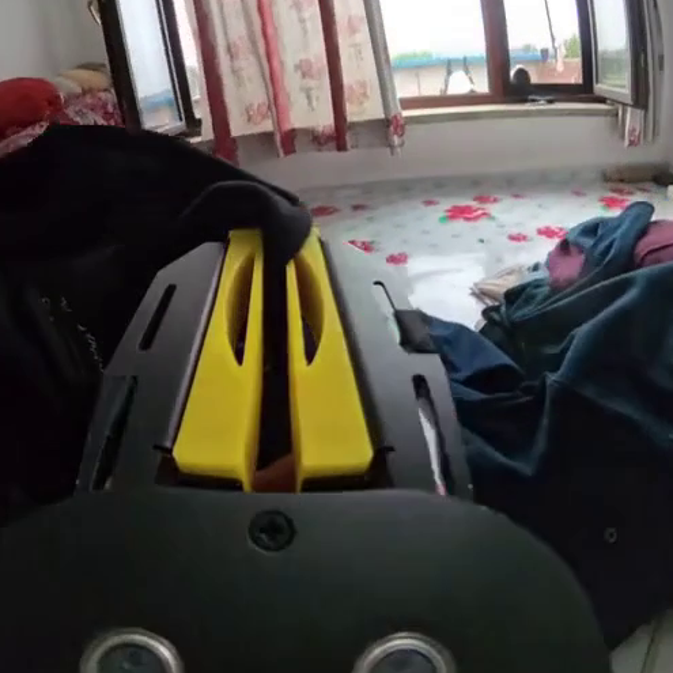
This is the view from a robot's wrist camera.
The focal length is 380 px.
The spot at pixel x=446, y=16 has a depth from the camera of 1.6 meters.
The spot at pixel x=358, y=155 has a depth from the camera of 1.9 meters.
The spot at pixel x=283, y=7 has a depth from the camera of 1.4 meters.
